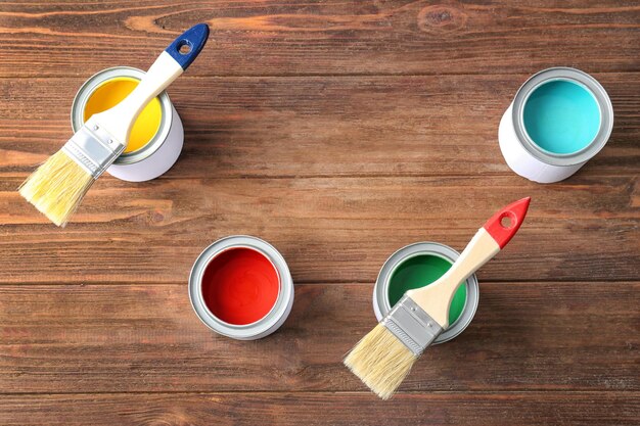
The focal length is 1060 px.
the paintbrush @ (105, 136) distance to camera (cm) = 84.9
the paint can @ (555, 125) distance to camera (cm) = 91.0
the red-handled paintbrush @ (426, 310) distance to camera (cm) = 83.1
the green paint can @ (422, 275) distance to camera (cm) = 89.5
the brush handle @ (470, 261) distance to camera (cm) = 83.1
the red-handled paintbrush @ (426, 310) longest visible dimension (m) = 0.195
